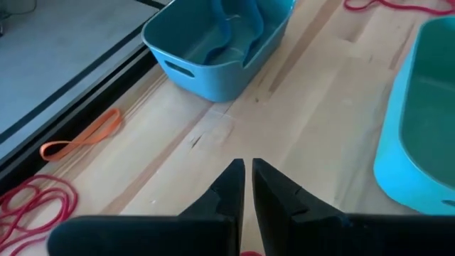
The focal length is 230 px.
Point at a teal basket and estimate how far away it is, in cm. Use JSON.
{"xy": [414, 170], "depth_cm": 12.2}
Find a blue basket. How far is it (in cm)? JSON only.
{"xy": [212, 38], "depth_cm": 27.6}
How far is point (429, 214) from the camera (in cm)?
14.4
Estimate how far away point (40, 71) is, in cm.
161.6
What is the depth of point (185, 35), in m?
0.256
